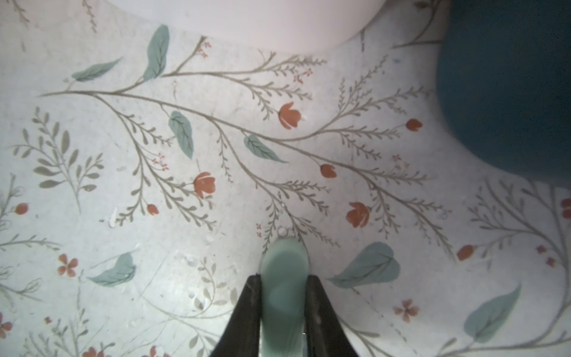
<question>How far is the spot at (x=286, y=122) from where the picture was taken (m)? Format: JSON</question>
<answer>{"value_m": 0.099}</answer>
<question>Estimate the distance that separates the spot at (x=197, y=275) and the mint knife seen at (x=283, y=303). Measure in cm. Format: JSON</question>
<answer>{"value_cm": 4.8}</answer>
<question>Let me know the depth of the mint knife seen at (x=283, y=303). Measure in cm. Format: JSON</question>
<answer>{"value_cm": 8.9}</answer>
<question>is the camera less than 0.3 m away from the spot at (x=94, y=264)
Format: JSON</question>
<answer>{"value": true}</answer>
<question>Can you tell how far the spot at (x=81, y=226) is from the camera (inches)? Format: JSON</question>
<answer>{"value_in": 4.3}</answer>
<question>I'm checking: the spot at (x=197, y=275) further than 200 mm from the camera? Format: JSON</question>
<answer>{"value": false}</answer>
